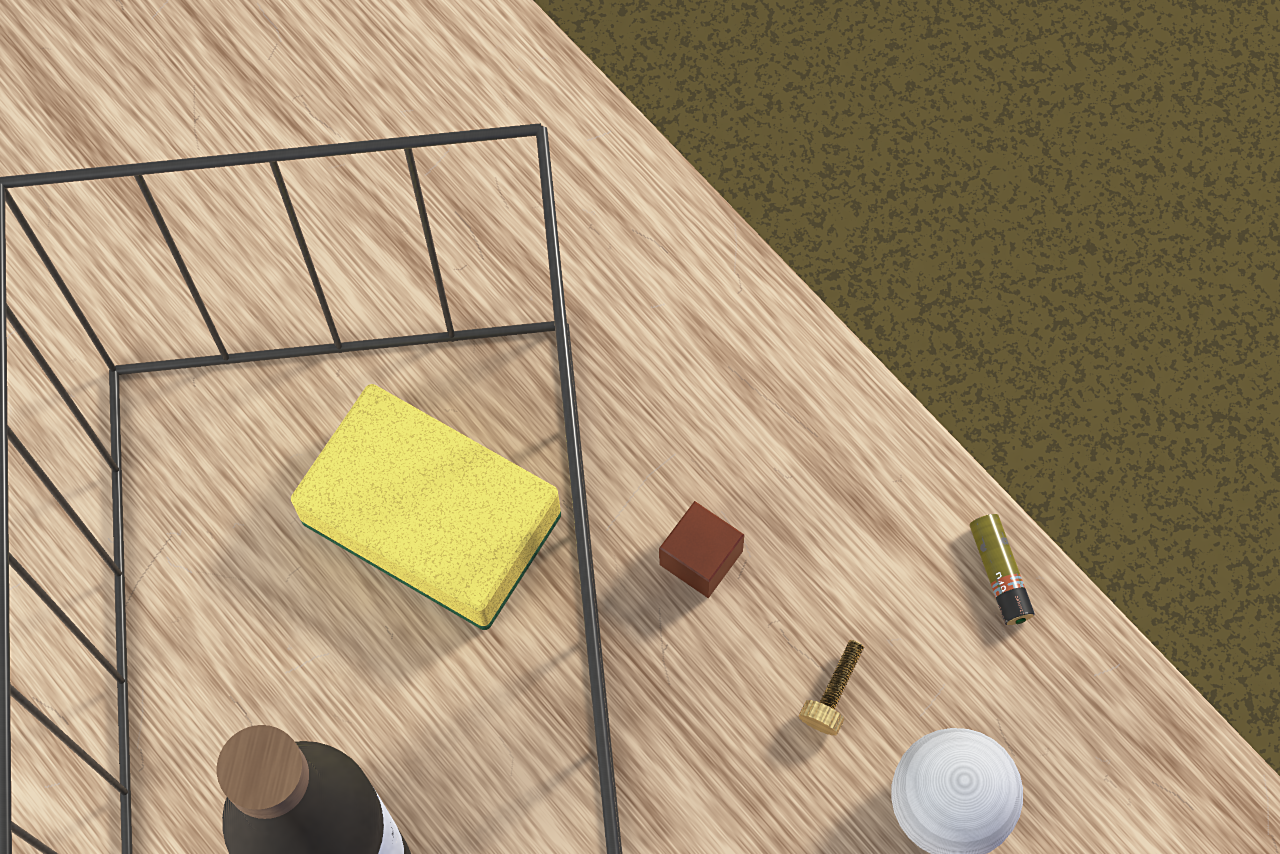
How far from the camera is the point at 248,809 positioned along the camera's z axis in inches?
31.98

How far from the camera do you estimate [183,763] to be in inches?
41.38

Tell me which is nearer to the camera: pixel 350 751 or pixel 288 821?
pixel 288 821

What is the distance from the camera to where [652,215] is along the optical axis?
114.2 cm

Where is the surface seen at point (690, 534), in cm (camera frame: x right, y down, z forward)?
(2.3, 4.9, 105.6)

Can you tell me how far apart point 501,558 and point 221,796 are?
165mm

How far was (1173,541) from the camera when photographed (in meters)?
2.05

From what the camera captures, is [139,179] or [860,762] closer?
[139,179]

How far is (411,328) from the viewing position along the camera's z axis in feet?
3.69

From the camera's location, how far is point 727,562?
106.1 centimetres

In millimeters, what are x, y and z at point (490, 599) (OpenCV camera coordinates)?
(-67, 77, 1041)

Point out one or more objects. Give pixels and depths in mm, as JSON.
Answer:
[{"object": "battery", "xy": [1002, 569], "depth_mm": 1062}, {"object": "bolt", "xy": [825, 709], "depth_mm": 1036}]

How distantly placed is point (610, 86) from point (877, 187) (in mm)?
1038

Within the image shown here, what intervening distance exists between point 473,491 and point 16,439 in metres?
0.23

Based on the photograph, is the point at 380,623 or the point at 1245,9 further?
the point at 1245,9

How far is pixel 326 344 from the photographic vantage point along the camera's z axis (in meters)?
1.11

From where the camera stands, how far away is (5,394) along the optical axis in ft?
2.93

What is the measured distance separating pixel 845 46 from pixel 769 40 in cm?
7.3
